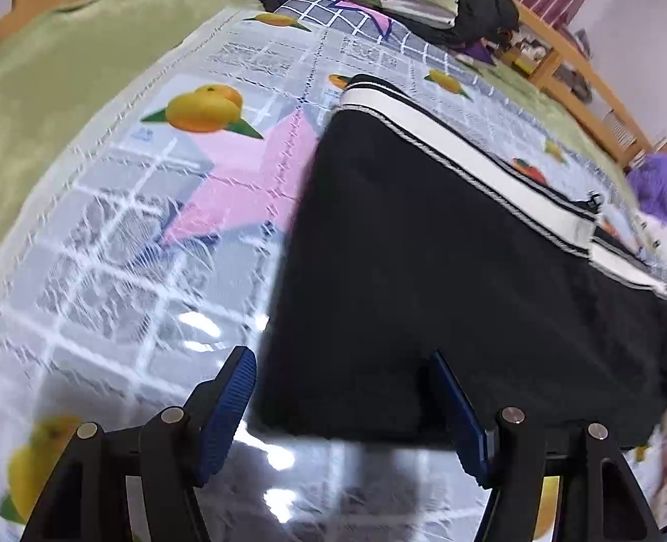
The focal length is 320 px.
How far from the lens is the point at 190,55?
0.226 metres

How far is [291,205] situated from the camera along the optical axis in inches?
6.76

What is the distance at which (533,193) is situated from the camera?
23.0 cm

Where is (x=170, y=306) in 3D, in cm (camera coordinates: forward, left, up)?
(11.9, 6.8, -1.5)

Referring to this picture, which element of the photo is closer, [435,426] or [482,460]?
[482,460]

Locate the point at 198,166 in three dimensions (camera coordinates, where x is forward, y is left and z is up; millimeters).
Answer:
(163, 78, 60)

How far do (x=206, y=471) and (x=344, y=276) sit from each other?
102 mm

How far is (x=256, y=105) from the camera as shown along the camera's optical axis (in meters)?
0.212

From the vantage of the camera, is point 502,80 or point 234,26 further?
point 502,80

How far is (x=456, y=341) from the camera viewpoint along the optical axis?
0.476 feet

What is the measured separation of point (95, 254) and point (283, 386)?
0.342ft

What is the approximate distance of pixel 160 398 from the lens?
10.0 cm

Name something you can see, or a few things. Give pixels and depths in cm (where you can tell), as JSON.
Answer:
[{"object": "purple plush toy", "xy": [665, 186]}, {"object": "fruit-print bed sheet", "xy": [141, 222], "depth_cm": 13.2}]

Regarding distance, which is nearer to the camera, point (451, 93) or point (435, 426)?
point (435, 426)

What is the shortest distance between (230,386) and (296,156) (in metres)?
0.153

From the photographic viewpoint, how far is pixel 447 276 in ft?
0.544

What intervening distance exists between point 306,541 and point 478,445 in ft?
0.267

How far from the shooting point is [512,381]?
143 mm
